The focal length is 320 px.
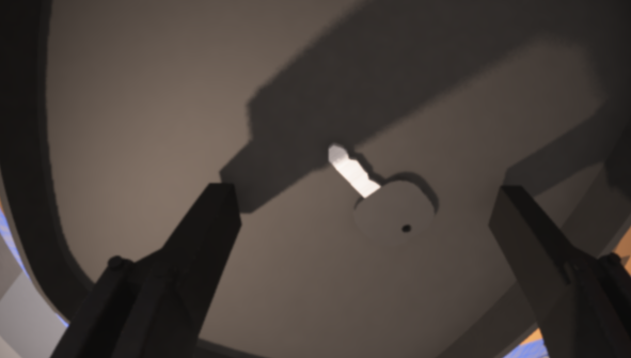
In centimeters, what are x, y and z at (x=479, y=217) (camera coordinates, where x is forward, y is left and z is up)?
(11.7, -6.7, -1.6)

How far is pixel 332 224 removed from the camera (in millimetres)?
121

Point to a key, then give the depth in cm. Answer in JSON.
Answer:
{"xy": [384, 202], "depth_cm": 11.1}

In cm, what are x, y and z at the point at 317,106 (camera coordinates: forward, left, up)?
(9.8, -0.1, 2.3)

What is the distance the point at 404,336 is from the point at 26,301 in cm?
263.2

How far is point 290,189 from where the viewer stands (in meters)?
0.114

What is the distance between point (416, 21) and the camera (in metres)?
0.082

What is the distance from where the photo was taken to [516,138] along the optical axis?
9.8 centimetres

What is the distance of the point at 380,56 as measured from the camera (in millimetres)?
88

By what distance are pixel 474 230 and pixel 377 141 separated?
0.196 feet

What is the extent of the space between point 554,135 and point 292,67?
100 mm

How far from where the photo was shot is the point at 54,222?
0.450 feet

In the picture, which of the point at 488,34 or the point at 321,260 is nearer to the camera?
the point at 488,34

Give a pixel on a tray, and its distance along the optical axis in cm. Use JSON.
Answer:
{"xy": [310, 63], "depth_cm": 9.1}

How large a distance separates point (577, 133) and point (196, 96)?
143 millimetres

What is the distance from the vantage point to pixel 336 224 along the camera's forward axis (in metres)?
0.121

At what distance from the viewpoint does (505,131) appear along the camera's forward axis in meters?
0.097
